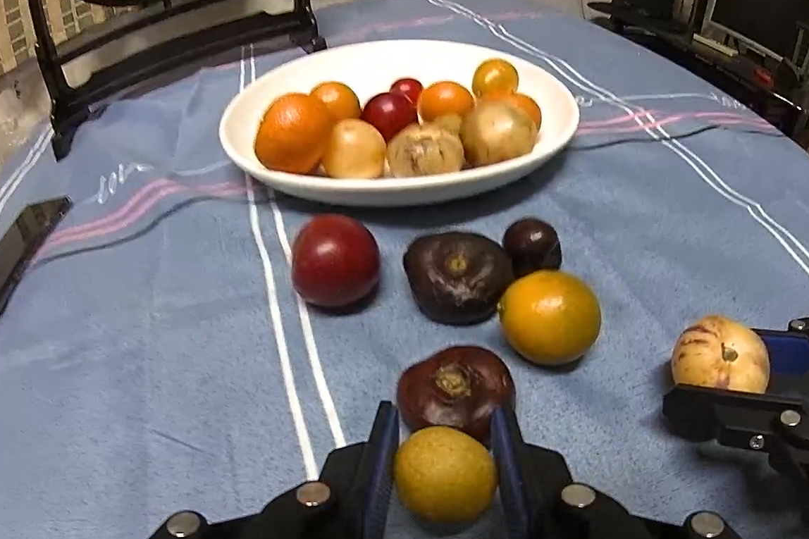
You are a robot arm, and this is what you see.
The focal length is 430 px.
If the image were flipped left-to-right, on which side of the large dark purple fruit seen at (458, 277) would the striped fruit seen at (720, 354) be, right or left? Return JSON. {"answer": "left"}
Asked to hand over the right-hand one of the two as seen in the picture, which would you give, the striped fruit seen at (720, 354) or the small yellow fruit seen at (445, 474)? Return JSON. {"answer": "the striped fruit"}
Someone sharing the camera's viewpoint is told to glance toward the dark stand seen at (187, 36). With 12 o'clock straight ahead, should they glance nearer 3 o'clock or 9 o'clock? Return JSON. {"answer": "9 o'clock"}
